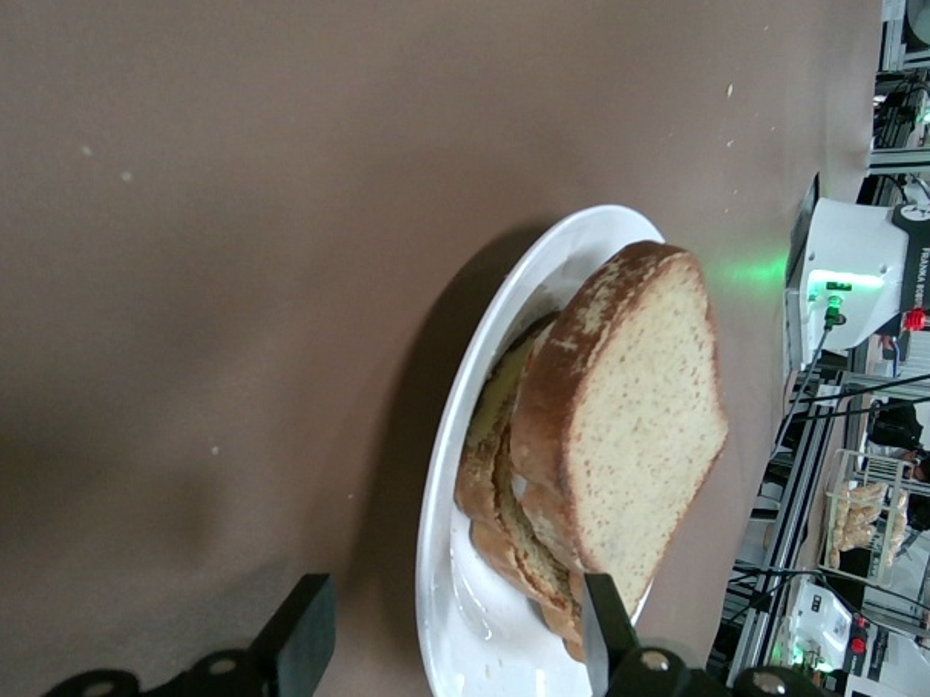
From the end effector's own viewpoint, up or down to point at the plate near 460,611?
down
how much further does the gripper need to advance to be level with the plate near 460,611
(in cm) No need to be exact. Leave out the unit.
5
